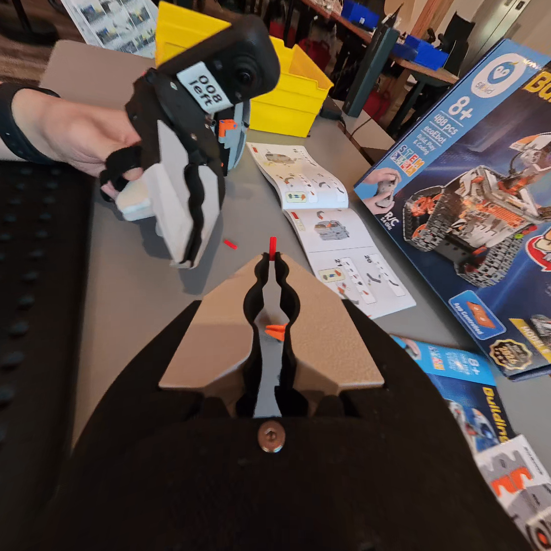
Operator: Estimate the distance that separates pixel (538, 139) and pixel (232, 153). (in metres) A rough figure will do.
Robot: 0.34m
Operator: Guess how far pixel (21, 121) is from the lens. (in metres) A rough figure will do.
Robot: 0.19m
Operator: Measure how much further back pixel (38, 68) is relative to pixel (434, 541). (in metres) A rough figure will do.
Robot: 1.56m
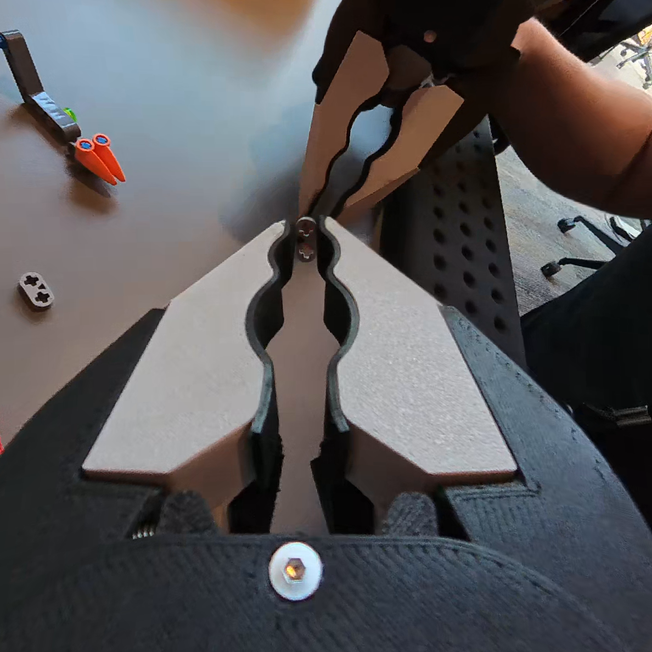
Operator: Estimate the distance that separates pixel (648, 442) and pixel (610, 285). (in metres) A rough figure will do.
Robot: 0.10m
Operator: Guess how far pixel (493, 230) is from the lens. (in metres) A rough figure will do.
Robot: 0.31m
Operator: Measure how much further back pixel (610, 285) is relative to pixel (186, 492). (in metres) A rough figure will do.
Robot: 0.23m
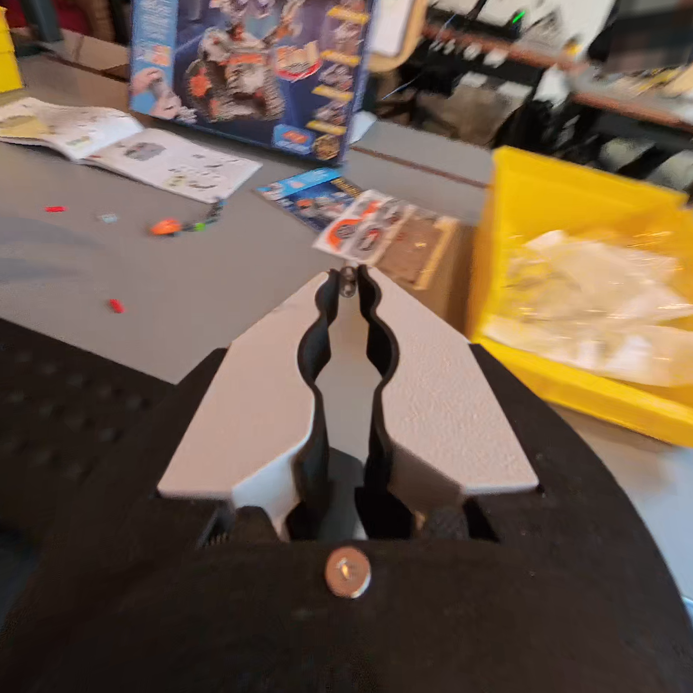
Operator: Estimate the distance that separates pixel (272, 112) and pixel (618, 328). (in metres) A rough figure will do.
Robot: 0.48m
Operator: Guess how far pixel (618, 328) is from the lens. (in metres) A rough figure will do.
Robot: 0.29m
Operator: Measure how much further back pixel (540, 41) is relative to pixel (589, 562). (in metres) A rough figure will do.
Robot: 1.43m
